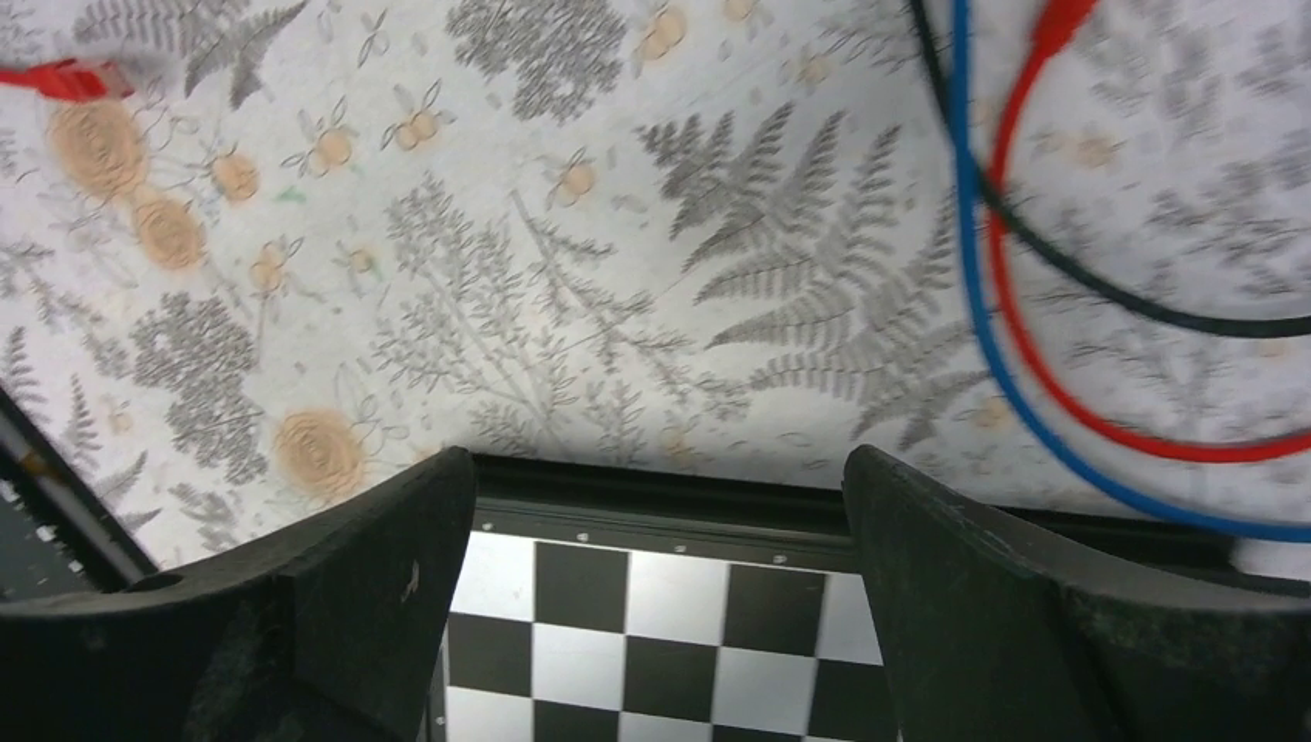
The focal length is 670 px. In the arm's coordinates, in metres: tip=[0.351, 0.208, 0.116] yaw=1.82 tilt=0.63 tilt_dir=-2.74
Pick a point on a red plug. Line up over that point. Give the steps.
Red plug: at (70, 81)
Spot straight below the gripper: (693, 354)
Gap right in the picture ≈ -0.220 m
Gap up in the picture ≈ 0.100 m
Picture right, in the arm's axes = (cos(yaw), sin(yaw)) = (cos(1.82), sin(1.82)) = (-0.247, 0.969)
Picture up, in the arm's axes = (-sin(yaw), cos(yaw)) = (-0.969, -0.247)
Move = gap right × picture right + gap up × picture up = -0.220 × (-0.247, 0.969) + 0.100 × (-0.969, -0.247) = (-0.043, -0.238) m
Goal = tip + move = (0.351, 0.208) + (-0.043, -0.238) = (0.308, -0.030) m
Length of the move = √((-0.043)² + (-0.238)²) = 0.242 m
Already lined up (within 0.02 m)? 0.242 ≥ 0.02, so no
